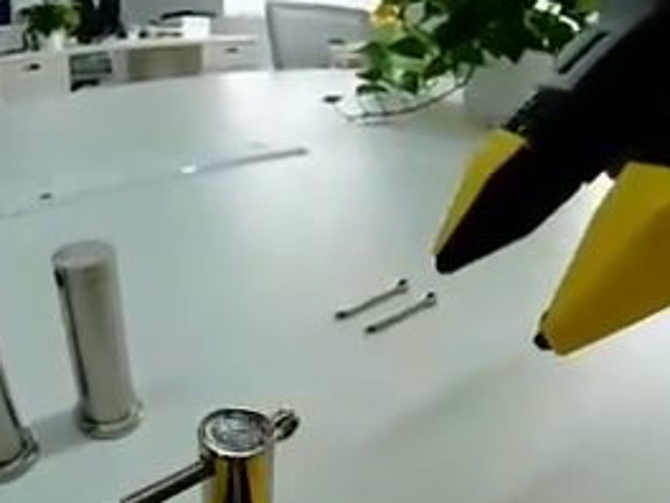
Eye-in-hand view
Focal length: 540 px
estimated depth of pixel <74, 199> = 365mm
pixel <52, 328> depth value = 214mm
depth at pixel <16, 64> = 2322mm
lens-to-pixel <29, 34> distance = 2780mm
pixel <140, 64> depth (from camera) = 3537mm
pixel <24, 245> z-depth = 288mm
